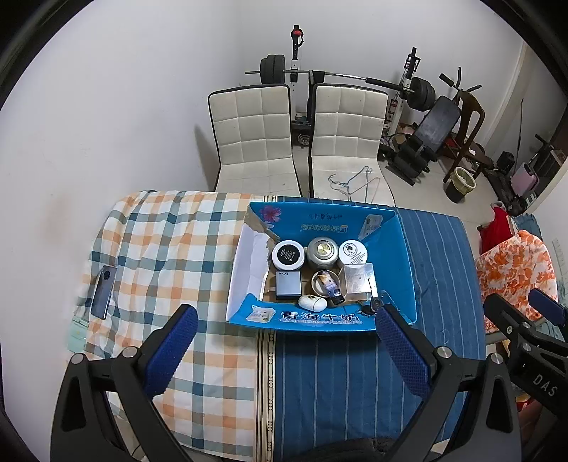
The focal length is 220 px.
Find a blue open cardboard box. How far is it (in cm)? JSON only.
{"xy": [405, 249], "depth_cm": 40.4}
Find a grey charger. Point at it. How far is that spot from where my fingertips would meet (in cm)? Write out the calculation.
Where the fingertips would meet: pixel (285, 298), depth ≈ 13.1 cm
Grey charger: pixel (288, 283), depth ≈ 45.3 cm
Ahead = object depth − fingertip depth = 45.3 − 13.1 = 32.2 cm
Right of the fingertips ≈ 0.6 cm
Down from the fingertips ≈ 5.3 cm
Straight-line distance = √(ahead² + right² + down²) = √(32.2² + 0.6² + 5.3²) = 32.6 cm
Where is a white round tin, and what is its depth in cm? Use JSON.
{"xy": [352, 252], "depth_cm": 47.4}
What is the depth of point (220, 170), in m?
1.124
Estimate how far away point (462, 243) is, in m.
0.535
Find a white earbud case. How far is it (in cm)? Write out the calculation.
Position in the image: (312, 302)
Edge pixels: (297, 300), (326, 306)
Span in the image = √((326 − 297)² + (306 − 300)²) = 30 px
Real span ≈ 5.9 cm
Distance from the camera = focal length × real span ÷ span in the image = 220 × 5.9 ÷ 30 = 43.3 cm
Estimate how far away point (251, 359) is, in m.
0.405
